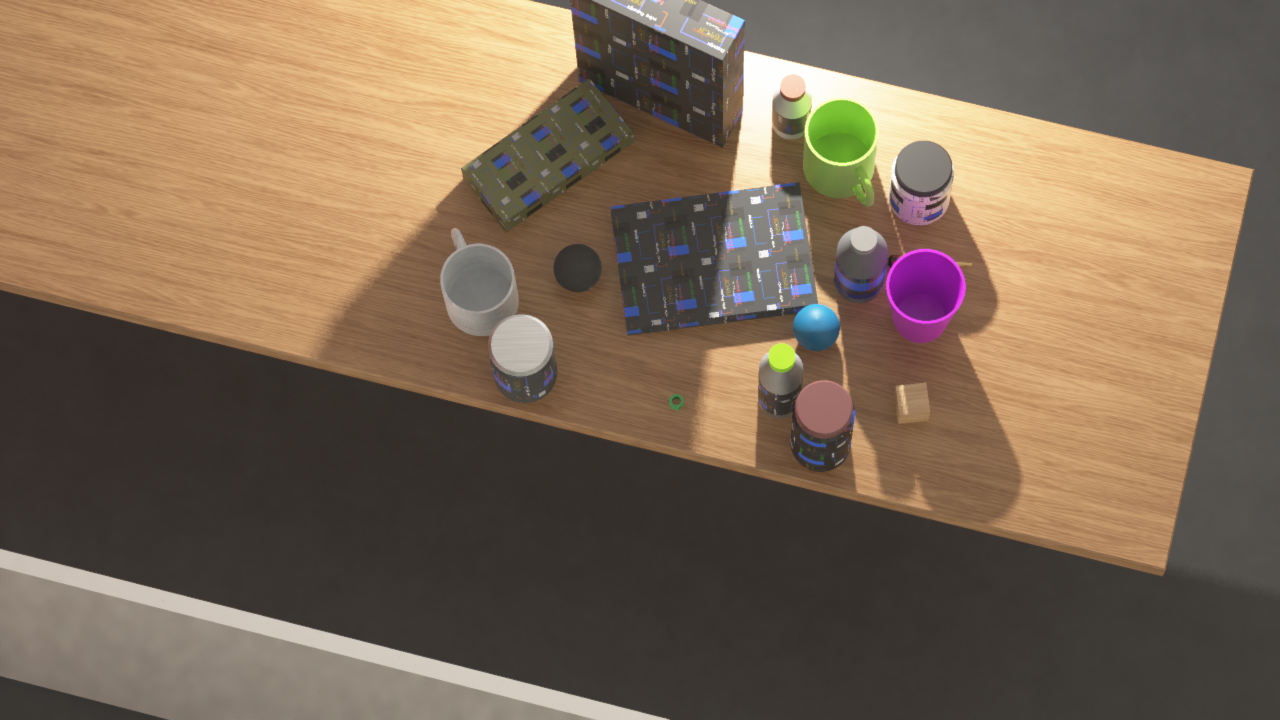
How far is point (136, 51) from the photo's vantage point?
395.0cm

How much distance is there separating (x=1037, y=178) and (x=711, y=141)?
388mm

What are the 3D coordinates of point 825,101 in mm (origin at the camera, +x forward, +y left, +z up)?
(3793, -215, 299)

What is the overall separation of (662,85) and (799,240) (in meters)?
0.24

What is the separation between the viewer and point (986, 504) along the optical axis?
375.0 cm

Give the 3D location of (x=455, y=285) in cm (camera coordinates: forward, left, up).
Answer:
(384.3, 21.6, 8.7)

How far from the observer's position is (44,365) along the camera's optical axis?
14.764ft

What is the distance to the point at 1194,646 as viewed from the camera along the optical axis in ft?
14.24

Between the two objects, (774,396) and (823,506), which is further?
(823,506)

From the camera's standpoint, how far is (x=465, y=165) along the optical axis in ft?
12.64

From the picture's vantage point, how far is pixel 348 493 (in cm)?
443.3

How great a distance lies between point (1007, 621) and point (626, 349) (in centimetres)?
82.1

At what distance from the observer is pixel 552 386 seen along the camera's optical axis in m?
3.80

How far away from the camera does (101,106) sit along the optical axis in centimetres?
392.9

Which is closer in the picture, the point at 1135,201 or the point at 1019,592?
the point at 1135,201

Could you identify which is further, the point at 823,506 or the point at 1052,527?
the point at 823,506

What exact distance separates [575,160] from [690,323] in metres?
0.24

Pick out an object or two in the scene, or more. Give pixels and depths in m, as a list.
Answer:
- book (713, 258): 3.826 m
- cup (924, 293): 3.825 m
